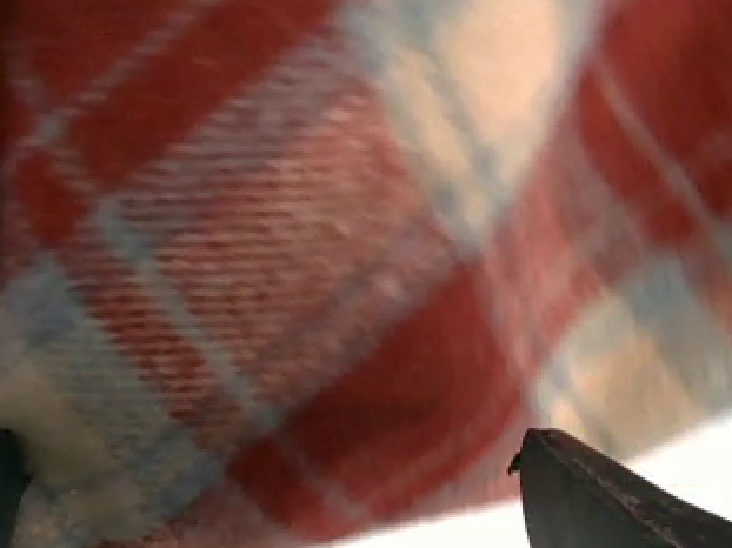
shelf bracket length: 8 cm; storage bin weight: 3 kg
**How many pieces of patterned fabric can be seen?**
There is one piece of patterned fabric.

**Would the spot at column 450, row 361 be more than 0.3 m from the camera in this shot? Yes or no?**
No.

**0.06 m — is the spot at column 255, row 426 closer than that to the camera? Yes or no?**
No.

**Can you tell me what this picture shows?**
It is a blurry close-up of a red, cream and grey-blue plaid cloth on a white surface, with dark gripper tips at the lower edges.

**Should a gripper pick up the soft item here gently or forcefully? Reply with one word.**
Gently

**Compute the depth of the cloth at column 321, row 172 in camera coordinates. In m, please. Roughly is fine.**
0.12 m.

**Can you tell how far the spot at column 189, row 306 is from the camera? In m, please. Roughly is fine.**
0.12 m.

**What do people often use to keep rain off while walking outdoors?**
An umbrella

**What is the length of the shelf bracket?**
8 cm

